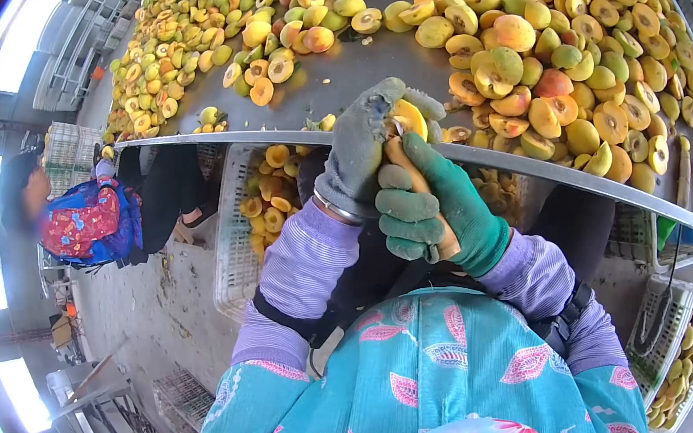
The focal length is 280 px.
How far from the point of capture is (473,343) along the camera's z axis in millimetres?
211

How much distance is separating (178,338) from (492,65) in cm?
180.7

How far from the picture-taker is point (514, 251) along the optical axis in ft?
0.737

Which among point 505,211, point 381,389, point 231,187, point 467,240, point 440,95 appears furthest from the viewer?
point 231,187

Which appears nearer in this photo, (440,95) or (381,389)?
(381,389)

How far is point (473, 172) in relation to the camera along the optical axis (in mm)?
601

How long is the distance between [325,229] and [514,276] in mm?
194

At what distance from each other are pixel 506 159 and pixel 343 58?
364mm

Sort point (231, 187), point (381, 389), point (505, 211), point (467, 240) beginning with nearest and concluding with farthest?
1. point (381, 389)
2. point (467, 240)
3. point (505, 211)
4. point (231, 187)

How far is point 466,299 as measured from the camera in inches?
10.40

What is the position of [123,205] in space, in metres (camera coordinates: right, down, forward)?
(-0.849, -0.054, 0.786)

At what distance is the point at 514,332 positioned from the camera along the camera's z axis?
20.1 cm

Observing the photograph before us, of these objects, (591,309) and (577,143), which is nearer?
(591,309)

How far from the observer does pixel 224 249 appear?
31.48 inches

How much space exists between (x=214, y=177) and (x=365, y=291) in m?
1.057

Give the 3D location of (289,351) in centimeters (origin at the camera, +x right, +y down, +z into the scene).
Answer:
(-6.1, 14.0, 25.9)

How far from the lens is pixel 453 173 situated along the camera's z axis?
0.216 meters

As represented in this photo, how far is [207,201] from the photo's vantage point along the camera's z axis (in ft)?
3.813

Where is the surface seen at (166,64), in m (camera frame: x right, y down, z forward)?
(-0.614, -0.514, 0.674)

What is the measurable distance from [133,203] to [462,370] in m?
1.150

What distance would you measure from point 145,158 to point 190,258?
582mm

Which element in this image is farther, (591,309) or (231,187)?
(231,187)

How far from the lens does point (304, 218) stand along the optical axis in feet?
0.916
